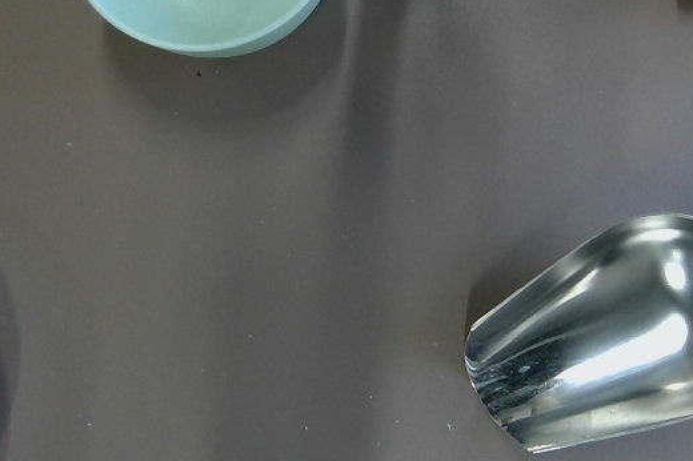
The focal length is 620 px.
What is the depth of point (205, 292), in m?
0.331
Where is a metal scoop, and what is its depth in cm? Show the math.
Pixel: (644, 331)
Endpoints: (635, 219), (688, 417)
Span in the image = √((688 - 635)² + (417 - 219)²) = 205 px
Actual span ≈ 9.8 cm
Distance from the camera = focal length · actual span / span in the image = 620 · 9.8 / 205 = 29.6 cm
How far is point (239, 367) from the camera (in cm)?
32.6
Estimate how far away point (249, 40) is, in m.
0.289
